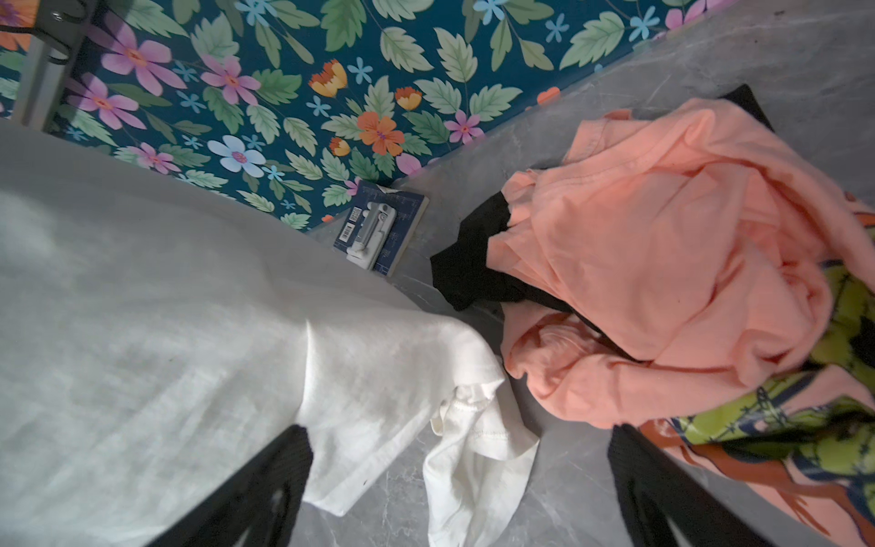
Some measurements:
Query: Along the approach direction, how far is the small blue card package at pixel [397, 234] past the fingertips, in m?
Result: Estimated 0.382 m.
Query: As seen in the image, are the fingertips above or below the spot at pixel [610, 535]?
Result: In the image, the fingertips are above the spot at pixel [610, 535].
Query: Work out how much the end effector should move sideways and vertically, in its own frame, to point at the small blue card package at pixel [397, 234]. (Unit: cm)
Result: Go 8.8 cm to the left and 8.8 cm down.
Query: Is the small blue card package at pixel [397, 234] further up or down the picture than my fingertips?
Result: The small blue card package at pixel [397, 234] is further up in the picture.
